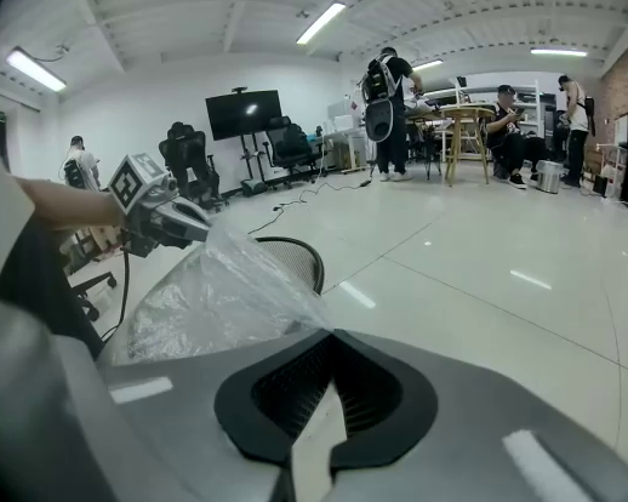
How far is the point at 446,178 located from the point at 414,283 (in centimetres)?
195.0

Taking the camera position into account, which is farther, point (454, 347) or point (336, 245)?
point (336, 245)

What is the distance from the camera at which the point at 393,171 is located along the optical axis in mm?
1935

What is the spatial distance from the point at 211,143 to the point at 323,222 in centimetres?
299.9

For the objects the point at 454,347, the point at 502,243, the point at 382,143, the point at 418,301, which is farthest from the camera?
the point at 382,143

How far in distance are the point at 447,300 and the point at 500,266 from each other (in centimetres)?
27.8

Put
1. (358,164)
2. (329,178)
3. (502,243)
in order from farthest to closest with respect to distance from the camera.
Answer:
(358,164)
(329,178)
(502,243)

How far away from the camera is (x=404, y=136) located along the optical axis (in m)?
1.575

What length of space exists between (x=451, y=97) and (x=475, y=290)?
243.03 inches

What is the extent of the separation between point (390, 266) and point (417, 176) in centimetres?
203.3

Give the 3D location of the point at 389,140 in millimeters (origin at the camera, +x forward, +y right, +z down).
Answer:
(1649, 783, -1184)

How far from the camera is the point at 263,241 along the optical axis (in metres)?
0.294

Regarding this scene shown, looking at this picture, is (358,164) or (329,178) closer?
(329,178)

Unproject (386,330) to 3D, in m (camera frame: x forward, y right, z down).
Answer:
(0.385, 0.164, 0.186)

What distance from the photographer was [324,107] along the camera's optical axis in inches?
136.93

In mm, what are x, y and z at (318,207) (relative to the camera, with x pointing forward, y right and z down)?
(1400, 30, -336)

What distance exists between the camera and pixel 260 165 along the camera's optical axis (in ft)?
10.379

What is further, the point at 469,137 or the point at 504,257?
the point at 469,137

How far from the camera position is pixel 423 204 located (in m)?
1.064

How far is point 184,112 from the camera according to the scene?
2.341 m

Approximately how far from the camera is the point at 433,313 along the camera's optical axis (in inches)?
15.05

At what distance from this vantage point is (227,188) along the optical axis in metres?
3.162

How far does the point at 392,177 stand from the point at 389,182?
11.2 cm
